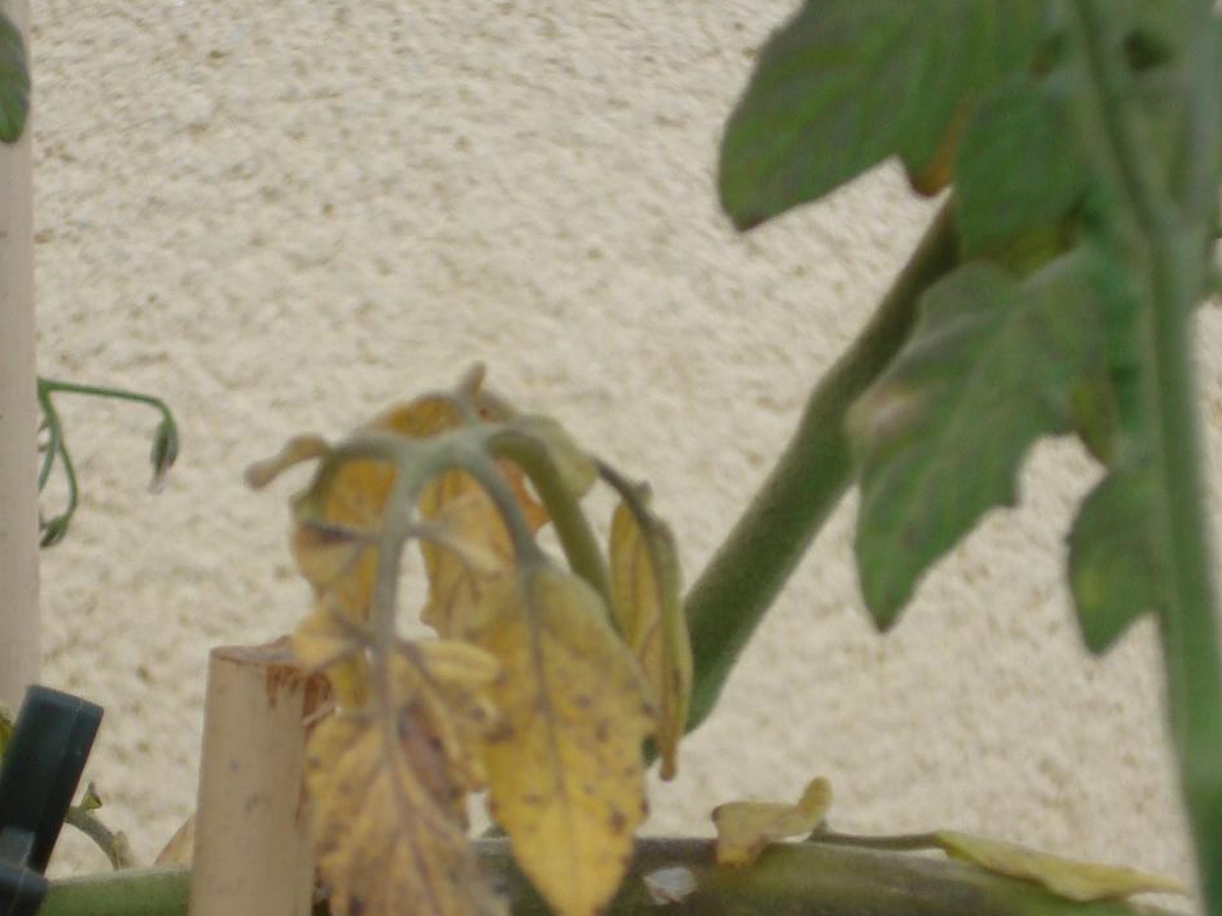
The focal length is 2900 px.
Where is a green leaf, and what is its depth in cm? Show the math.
Location: (963, 415)
Endpoints: (864, 596), (1069, 253)
Span in the image = √((1069 − 864)² + (596 − 253)²) = 400 px
Physical span ≈ 5.0 cm
Depth = focal length × physical span ÷ span in the image = 2900 × 5.0 ÷ 400 = 36.2 cm
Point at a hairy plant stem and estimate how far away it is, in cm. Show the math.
Location: (802, 483)
Endpoints: (688, 726), (950, 211)
Span in the image = √((950 − 688)² + (726 − 211)²) = 578 px
Physical span ≈ 8.5 cm
Depth = focal length × physical span ÷ span in the image = 2900 × 8.5 ÷ 578 = 42.6 cm
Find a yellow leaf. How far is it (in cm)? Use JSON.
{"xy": [565, 739], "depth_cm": 36.0}
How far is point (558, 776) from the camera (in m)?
0.360
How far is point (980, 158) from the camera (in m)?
0.361
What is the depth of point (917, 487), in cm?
36.1
